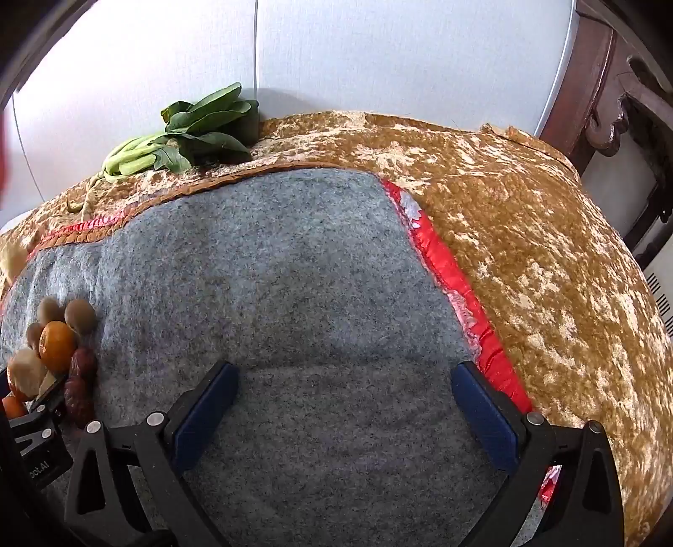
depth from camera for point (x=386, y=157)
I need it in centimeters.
About 19.9 centimeters.

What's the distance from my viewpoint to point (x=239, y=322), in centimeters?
About 11.0 centimeters.

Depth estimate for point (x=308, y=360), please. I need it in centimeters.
About 10.5 centimeters.

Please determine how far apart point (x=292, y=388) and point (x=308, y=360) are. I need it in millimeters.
About 14 millimeters.

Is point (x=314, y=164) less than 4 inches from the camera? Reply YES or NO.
NO.

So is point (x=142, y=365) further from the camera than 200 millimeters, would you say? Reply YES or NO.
NO.

